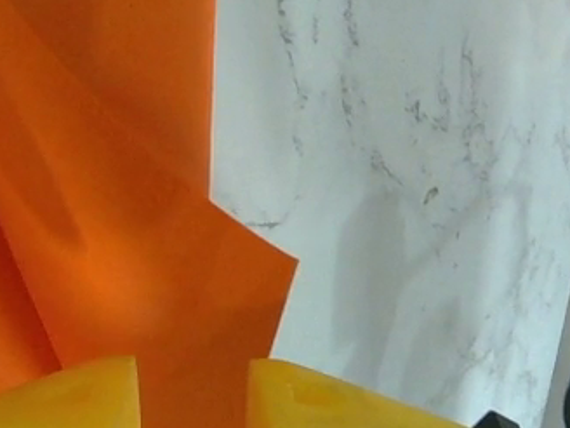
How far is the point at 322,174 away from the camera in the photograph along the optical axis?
0.634ft

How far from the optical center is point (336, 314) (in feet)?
0.721

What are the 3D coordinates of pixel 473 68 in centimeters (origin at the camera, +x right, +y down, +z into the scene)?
(7.6, -6.0, 28.9)

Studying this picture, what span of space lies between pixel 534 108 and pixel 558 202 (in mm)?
136

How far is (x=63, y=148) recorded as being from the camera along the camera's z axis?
0.338 feet

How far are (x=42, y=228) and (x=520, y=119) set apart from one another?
316mm

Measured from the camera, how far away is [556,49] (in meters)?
0.413

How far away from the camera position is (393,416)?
7.6 cm

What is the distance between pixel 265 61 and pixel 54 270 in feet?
0.245

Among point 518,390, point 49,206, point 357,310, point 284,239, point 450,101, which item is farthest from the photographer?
point 518,390

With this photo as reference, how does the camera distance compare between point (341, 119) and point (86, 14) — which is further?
point (341, 119)

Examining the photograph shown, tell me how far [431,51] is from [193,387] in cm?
16.0

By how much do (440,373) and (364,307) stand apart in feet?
0.382

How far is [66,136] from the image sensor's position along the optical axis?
0.103m

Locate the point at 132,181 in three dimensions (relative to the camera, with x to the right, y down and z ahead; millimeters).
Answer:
(-26, -5, 115)

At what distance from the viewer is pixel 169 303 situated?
0.414 feet

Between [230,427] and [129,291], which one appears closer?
[129,291]

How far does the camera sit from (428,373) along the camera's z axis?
0.320 m

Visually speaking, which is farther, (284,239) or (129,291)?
(284,239)

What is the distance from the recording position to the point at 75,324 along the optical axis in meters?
0.114

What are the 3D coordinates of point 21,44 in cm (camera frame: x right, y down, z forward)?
(-3.8, -2.5, 9.4)

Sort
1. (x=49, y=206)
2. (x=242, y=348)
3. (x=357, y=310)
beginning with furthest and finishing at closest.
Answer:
(x=357, y=310), (x=242, y=348), (x=49, y=206)
